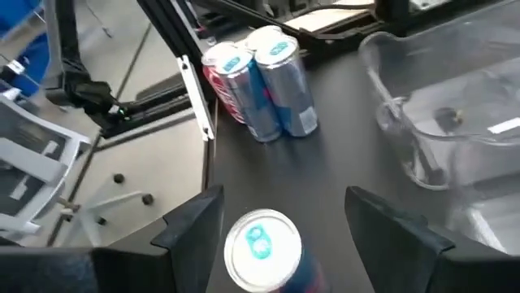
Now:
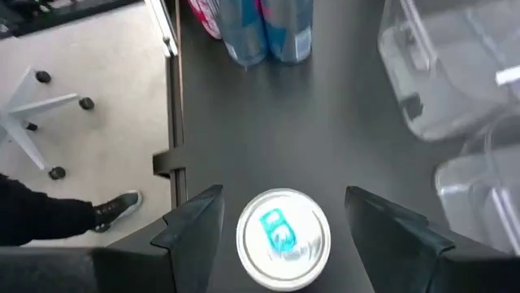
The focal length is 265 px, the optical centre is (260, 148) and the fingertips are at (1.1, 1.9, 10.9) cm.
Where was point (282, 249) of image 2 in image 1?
[261, 259]
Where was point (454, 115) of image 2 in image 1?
[450, 159]
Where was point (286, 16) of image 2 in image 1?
[288, 98]
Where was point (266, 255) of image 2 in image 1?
[248, 265]
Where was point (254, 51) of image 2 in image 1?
[271, 129]
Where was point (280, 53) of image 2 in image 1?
[291, 129]
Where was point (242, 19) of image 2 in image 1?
[255, 103]
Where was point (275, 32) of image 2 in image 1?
[283, 113]
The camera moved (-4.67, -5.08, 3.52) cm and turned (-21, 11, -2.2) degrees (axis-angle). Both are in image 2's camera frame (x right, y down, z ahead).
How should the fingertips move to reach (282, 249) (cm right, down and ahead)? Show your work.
In image 1: (261, 259)
Lens distortion: small
Without the rotation = (261, 259) rotated by (21, -11, 2.2) degrees = (209, 156)
Shift in y = 156 - 249 = -93 px
Pixels from centre = 156 - 148 = 8 px
Depth = (focal length · move down - pixels from centre · move ahead) / shift = (265 · (-5.08) - 8 · 3.52) / (-93) = (-1346.2 - 28.16) / (-93) = -1374.36 / (-93) = 14.8 cm
Right of the camera = (x - centre x) · depth / focal length = (282 - 260) · 14.8 / 265 = 1.2 cm
Down from the camera = (y - centre y) · depth / focal length = (249 - 148) · 14.8 / 265 = 5.6 cm
Offset = (right, down, depth) - fingertips = (1.2, 5.6, 14.8) - (1.1, 1.9, 10.9) = (0.1, 3.7, 3.9) cm
Between the fingers? no
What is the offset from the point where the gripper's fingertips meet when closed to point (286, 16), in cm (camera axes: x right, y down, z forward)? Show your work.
In image 1: (288, 98)
Lens distortion: small
Without the rotation = (288, 98) rotated by (21, -11, 2.2) degrees = (241, -15)
Shift in x = 241 - 286 = -45 px
Pixels from centre = 241 - 260 = -19 px
Depth = (focal length · move right - pixels from centre · move ahead) / shift = (265 · (-4.67) - (-19) · 3.52) / (-45) = (-1237.55 - (-66.88)) / (-45) = -1170.67 / (-45) = 26.0 cm
Right of the camera ≈ 2.6 cm
Down from the camera ≈ -13.1 cm
Offset = (right, down, depth) - fingertips = (2.6, -13.1, 26.0) - (1.1, 1.9, 10.9) = (1.5, -15.0, 15.1) cm
Between the fingers? no
